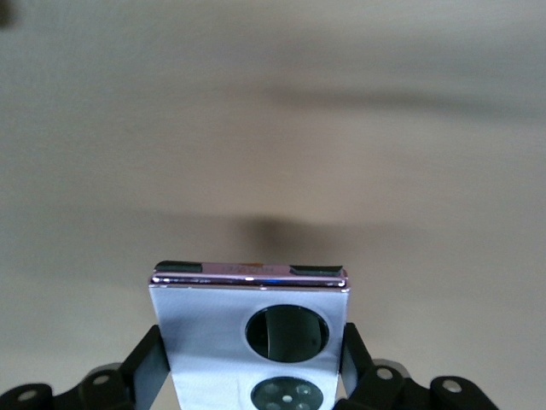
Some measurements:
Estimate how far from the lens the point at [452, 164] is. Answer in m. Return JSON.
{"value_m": 0.143}
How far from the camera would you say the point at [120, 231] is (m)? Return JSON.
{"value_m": 0.170}
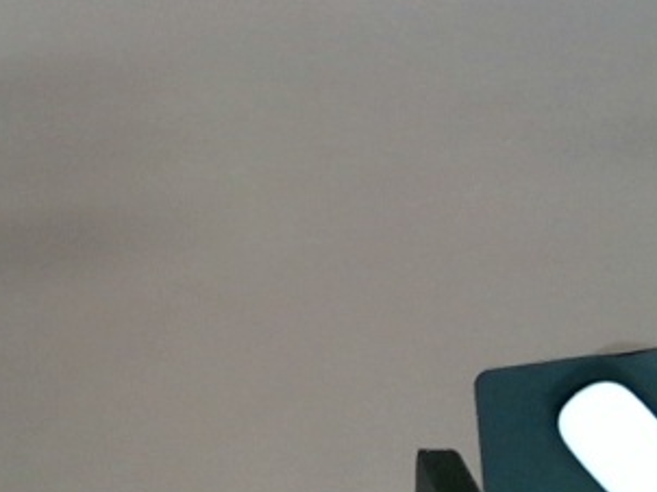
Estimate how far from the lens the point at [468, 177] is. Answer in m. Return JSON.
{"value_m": 0.557}
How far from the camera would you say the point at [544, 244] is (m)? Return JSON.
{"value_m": 0.581}
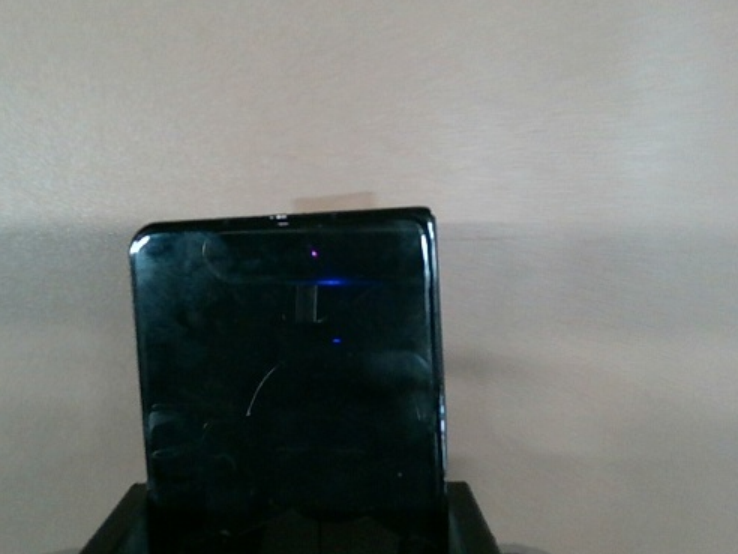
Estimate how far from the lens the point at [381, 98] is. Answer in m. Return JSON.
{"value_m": 0.162}
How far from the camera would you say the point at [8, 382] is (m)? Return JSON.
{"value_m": 0.164}
